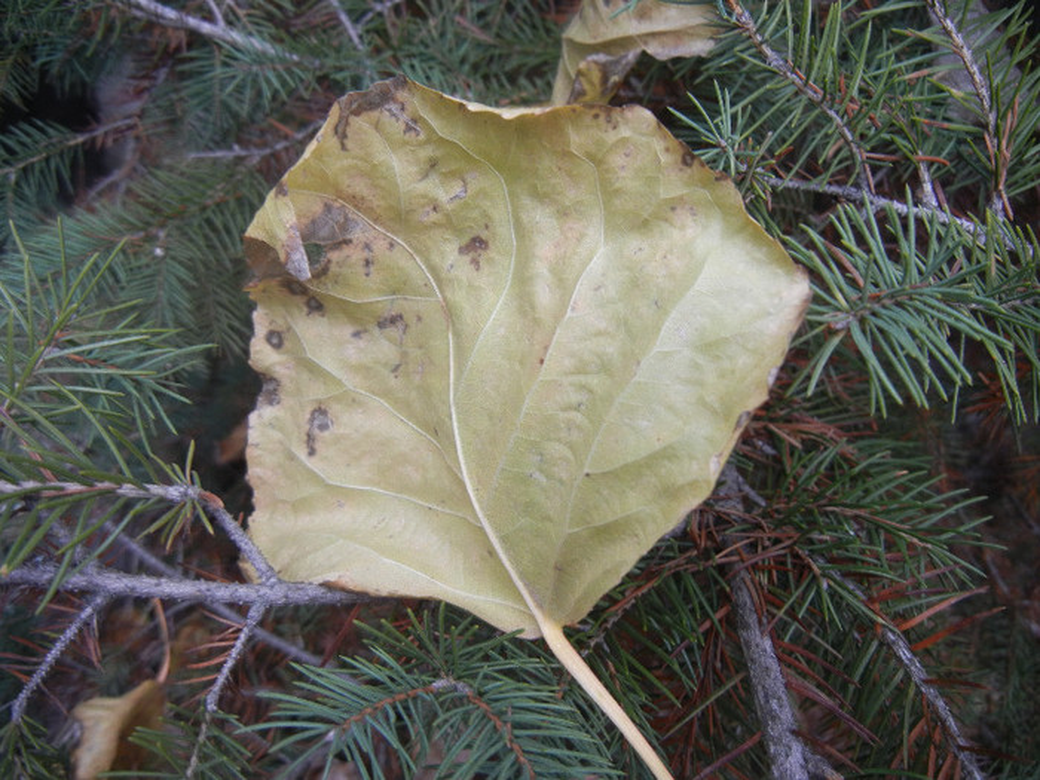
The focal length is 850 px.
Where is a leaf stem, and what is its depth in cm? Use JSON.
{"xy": [602, 697], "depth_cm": 14.2}
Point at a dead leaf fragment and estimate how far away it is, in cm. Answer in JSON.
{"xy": [501, 351], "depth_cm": 14.9}
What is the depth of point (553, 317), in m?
0.145
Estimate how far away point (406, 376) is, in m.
0.155
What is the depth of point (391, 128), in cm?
14.4
